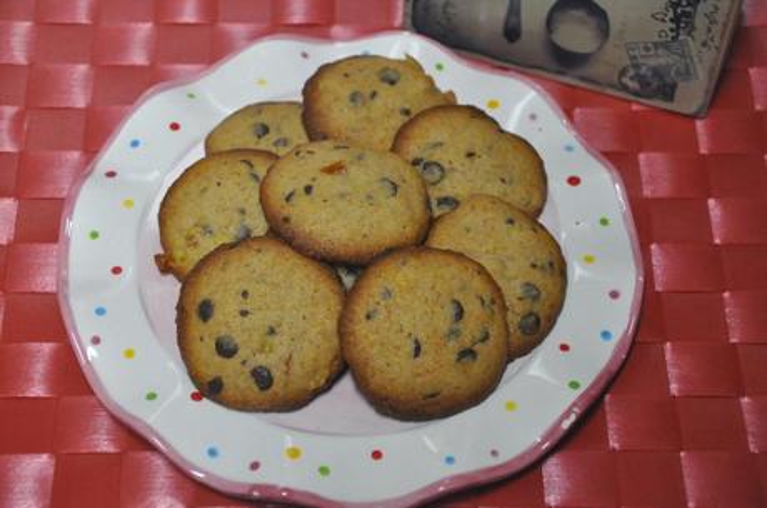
distance between the round cookie at (260, 327) and the stack of cookies at (360, 249) (cm):
4.9
the golden brown cookie at (424, 333) width estimate (cm):
6.4
the round cookie at (260, 327) z-depth (cm):
52.2
the round cookie at (260, 327) physical width (cm):
6.5
the stack of cookies width across (cm):
15.2
